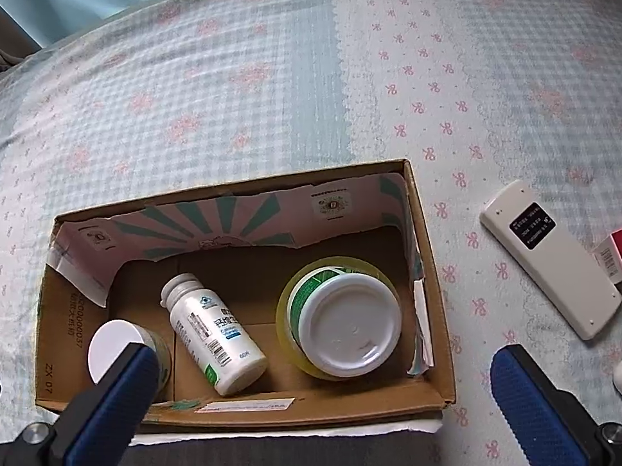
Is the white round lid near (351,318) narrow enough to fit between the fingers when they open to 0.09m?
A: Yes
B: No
A

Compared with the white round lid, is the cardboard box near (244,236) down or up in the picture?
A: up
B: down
A

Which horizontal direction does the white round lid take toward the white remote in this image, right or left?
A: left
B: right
B

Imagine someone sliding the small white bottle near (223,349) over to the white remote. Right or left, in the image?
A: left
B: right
B

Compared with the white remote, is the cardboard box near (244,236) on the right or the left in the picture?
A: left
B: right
A

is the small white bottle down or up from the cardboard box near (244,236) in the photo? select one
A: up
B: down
B

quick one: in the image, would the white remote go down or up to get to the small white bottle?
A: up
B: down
B

